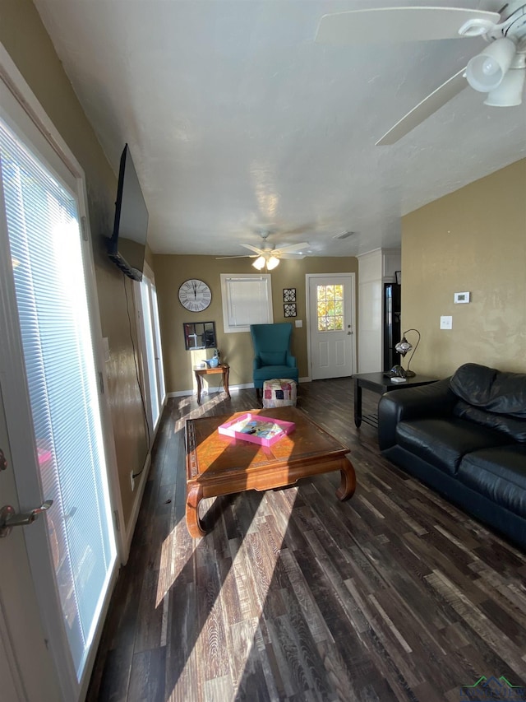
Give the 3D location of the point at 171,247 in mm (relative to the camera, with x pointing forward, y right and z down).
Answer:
(4230, -1400, -1582)

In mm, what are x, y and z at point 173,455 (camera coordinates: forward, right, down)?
(2730, -879, 1029)

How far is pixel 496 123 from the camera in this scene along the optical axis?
66.6 inches

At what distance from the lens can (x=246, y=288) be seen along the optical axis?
502 cm

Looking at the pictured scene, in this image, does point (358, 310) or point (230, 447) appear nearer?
point (230, 447)

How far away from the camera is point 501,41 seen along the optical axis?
3.10 ft

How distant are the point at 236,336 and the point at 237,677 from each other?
4.32m

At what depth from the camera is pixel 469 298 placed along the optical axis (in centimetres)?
260

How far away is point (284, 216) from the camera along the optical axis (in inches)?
123

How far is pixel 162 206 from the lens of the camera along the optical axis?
2.68 metres

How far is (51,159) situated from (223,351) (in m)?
4.10

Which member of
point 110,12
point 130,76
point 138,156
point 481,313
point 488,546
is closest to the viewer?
point 110,12

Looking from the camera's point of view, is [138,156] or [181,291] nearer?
[138,156]

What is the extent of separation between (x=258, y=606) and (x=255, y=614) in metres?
0.04

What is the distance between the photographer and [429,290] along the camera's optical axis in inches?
119

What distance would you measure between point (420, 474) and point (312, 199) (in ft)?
8.41

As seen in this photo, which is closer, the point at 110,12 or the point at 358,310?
the point at 110,12

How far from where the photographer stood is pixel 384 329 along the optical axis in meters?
4.90

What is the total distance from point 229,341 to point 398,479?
3.52 m

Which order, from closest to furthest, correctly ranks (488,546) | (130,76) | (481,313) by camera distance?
(130,76) < (488,546) < (481,313)

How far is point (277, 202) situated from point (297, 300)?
8.70 feet

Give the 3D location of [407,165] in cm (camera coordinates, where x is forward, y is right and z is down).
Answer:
(215, 112, -143)

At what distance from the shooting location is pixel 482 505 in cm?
165
